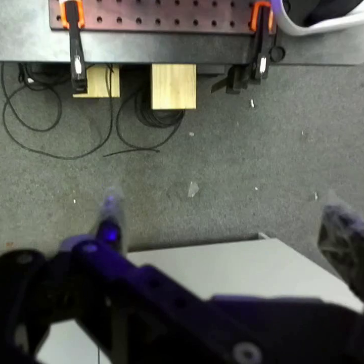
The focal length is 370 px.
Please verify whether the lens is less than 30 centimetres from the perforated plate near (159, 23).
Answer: No.
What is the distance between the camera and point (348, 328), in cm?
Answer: 8.7 centimetres.
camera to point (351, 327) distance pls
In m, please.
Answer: 0.083 metres.
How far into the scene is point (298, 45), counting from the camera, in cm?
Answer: 47.8 centimetres.
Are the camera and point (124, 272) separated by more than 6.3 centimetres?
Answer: Yes.
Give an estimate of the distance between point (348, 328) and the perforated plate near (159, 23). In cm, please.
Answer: 42.2 centimetres.
